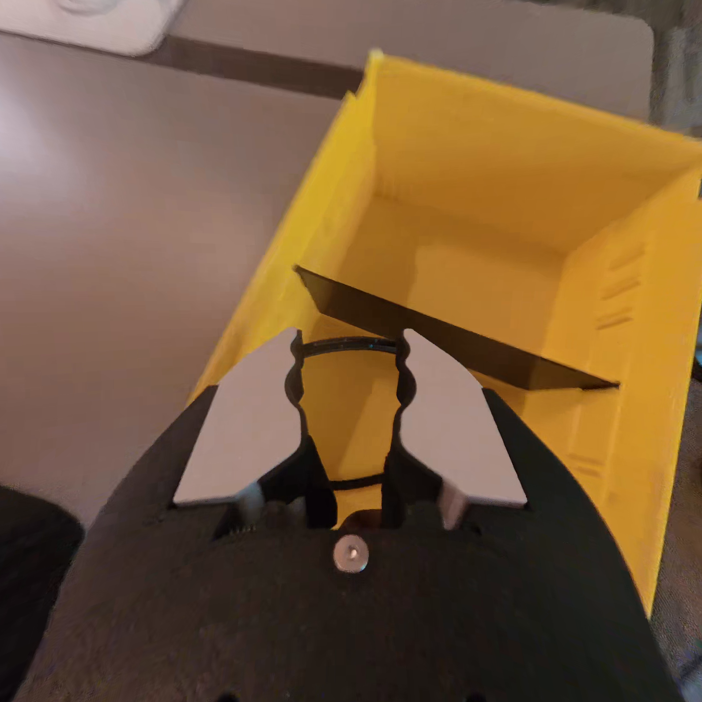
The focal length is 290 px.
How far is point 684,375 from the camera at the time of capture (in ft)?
0.45

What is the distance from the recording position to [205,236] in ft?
0.91

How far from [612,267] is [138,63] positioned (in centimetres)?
51.0

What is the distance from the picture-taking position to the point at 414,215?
27.3 centimetres

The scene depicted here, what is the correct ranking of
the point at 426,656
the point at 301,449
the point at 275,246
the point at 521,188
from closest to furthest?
1. the point at 426,656
2. the point at 301,449
3. the point at 275,246
4. the point at 521,188

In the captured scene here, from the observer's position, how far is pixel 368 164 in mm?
233

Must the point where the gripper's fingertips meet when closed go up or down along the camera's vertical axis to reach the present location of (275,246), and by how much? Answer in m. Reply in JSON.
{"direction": "up", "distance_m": 0.048}

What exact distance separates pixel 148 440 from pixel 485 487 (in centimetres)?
26.1

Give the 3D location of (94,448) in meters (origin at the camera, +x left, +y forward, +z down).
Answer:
(0.205, 0.235, 0.078)

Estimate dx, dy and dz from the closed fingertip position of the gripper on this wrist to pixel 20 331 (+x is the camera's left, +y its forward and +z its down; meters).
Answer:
(0.290, 0.114, -0.009)

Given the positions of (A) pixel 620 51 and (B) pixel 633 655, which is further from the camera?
(A) pixel 620 51

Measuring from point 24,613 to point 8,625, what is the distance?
0.035 ft

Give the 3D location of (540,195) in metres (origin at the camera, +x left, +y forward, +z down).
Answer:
(-0.144, 0.223, -0.118)

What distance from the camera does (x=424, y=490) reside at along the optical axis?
6.9cm

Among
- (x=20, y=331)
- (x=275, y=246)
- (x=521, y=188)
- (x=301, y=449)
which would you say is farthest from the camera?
(x=20, y=331)

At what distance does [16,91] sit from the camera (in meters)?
0.32

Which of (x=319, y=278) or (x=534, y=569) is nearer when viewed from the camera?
(x=534, y=569)

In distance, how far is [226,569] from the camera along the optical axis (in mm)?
48

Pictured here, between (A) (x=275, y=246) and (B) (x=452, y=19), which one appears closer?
(A) (x=275, y=246)

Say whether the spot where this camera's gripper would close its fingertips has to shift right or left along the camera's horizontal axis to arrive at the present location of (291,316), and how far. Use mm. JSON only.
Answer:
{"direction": "left", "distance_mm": 39}

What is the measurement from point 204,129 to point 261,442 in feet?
1.21

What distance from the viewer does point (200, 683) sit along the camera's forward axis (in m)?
0.04

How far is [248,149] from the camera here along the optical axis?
0.30 m

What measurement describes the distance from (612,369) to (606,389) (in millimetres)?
14

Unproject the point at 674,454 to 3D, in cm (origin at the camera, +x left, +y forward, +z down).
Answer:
(-14.2, 12.9, 4.5)

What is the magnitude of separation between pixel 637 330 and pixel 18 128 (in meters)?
0.58

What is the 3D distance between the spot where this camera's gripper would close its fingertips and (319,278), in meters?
0.05
